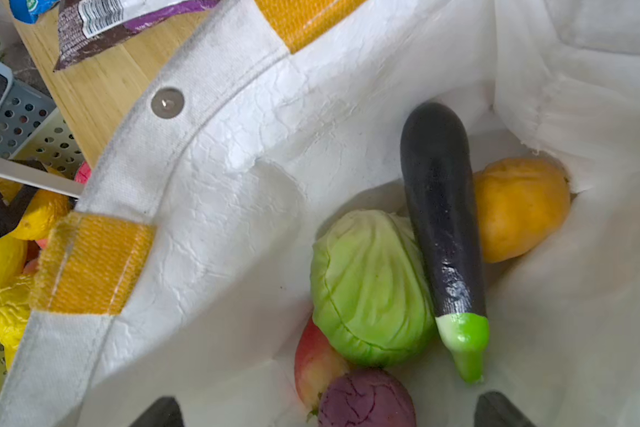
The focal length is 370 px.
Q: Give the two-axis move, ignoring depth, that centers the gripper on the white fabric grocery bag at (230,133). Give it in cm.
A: 4.7cm left; 3.4cm up.
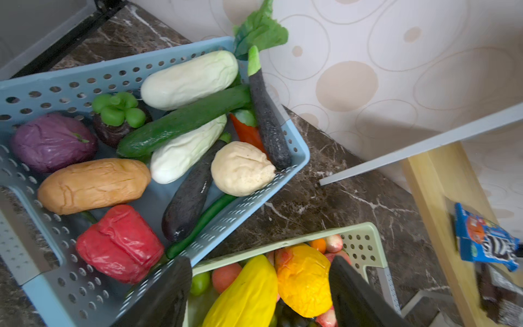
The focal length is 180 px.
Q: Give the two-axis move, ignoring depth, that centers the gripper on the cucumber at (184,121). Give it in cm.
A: 8.6cm left; 3.2cm up.
